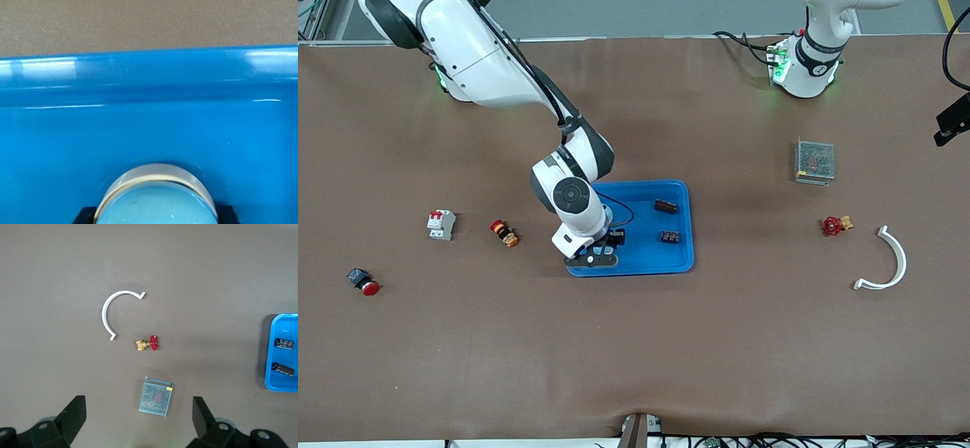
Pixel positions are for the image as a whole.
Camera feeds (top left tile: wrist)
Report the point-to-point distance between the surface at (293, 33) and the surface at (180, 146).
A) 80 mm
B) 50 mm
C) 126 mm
A
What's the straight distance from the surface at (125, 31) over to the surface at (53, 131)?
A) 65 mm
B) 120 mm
A
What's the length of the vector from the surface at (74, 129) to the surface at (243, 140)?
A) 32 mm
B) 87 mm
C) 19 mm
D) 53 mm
B
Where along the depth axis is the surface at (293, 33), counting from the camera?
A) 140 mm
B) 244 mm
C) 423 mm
A
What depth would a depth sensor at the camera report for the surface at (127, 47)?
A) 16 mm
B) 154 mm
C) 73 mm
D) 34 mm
B
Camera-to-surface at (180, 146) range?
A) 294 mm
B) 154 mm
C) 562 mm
B
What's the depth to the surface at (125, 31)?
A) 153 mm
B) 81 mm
A
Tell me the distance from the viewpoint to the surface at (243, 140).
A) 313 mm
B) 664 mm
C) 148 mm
C
